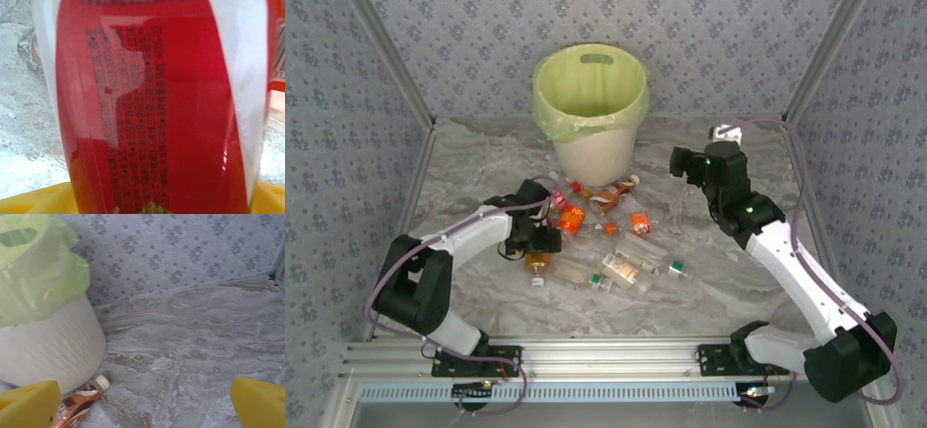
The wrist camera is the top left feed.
Looking at the wrist feed, should the fingers be moved up or down to point at the red bottle at (159, 114)?
Up, as the camera sees it.
